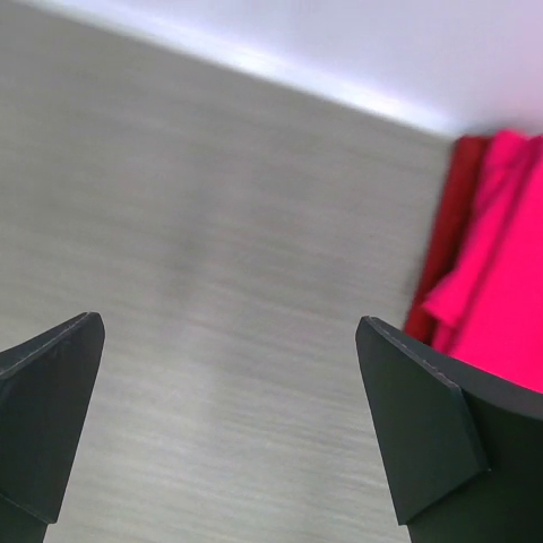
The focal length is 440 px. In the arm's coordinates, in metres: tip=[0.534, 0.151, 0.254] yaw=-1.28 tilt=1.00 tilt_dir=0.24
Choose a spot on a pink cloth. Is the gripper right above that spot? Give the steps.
Pink cloth: at (513, 308)
Where the gripper would land: (209, 324)
Offset right in the image ≈ 0.240 m
Offset up in the image ≈ 0.013 m
Image right, in the arm's axes = (cos(yaw), sin(yaw)) = (cos(-1.28), sin(-1.28)) = (0.287, -0.958)
Image up, in the arm's axes = (-sin(yaw), cos(yaw)) = (0.958, 0.287)
Move = offset right × image right + offset up × image up = 0.240 × (0.287, -0.958) + 0.013 × (0.958, 0.287) = (0.081, -0.226) m
Target = tip + move = (0.534, 0.151) + (0.081, -0.226) = (0.615, -0.075) m
Length of the move = √(0.081² + (-0.226)²) = 0.240 m
Lined up (within 0.02 m)? 0.240 ≥ 0.02, so no
